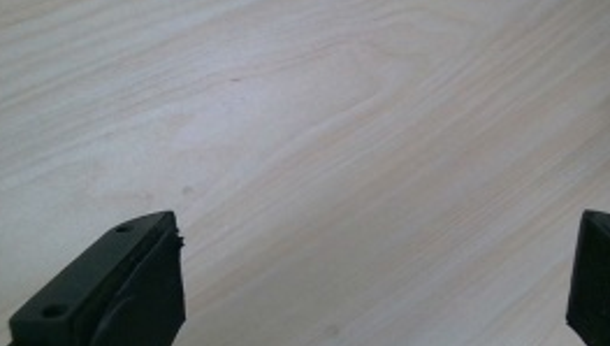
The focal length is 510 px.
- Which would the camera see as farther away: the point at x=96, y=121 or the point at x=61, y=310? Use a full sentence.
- Measured from the camera, the farther of the point at x=96, y=121 and the point at x=61, y=310 is the point at x=96, y=121.
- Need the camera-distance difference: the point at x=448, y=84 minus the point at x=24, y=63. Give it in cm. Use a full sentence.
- Measured from the camera, the point at x=448, y=84 sits behind the point at x=24, y=63 by 5.4 cm.
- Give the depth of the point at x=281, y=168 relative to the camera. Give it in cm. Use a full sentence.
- The z-distance from the camera to the point at x=281, y=168 is 21.6 cm.
